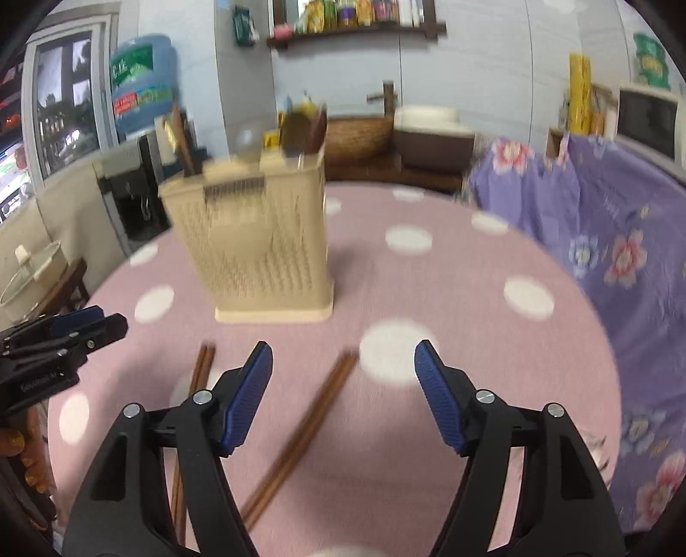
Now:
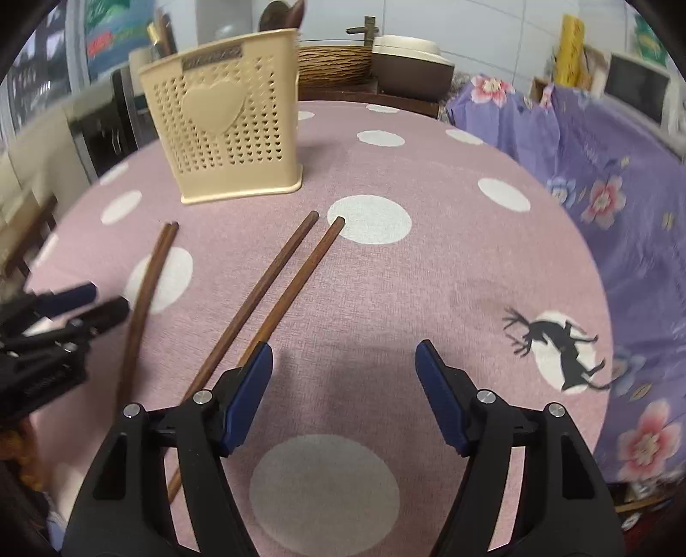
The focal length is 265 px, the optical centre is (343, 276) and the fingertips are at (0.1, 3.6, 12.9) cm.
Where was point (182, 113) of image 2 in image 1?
[209, 239]
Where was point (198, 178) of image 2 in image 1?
[230, 299]
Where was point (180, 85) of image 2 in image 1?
[204, 210]
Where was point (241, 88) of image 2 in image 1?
[268, 222]
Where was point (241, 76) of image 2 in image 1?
[266, 208]
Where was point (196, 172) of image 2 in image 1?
[228, 294]
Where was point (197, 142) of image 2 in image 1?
[227, 267]
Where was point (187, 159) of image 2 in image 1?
[218, 281]
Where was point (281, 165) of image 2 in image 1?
[312, 295]
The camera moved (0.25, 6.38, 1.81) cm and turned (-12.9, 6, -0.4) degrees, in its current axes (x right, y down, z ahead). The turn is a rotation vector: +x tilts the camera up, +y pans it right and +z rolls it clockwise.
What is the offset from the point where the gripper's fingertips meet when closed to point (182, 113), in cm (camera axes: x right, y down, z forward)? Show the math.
Same point in image 1: (209, 239)
Lens distortion: too large to triangulate
Estimated depth: about 16.1 cm
Right of the camera: about -13.8 cm
Down from the camera: about -13.9 cm
Offset = (right, down, depth) - fingertips = (-13.8, -13.9, 16.1) - (0.1, 3.6, 12.9) = (-13.9, -17.5, 3.2) cm
Between the fingers? no
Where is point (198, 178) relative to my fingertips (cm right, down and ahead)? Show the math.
Same point in image 1: (230, 299)
Lens distortion: too large to triangulate
Estimated depth: about 21.8 cm
Right of the camera: about -14.3 cm
Down from the camera: about -9.6 cm
Offset = (right, down, depth) - fingertips = (-14.3, -9.6, 21.8) - (0.1, 3.6, 12.9) = (-14.4, -13.2, 8.9) cm
Between the fingers? no
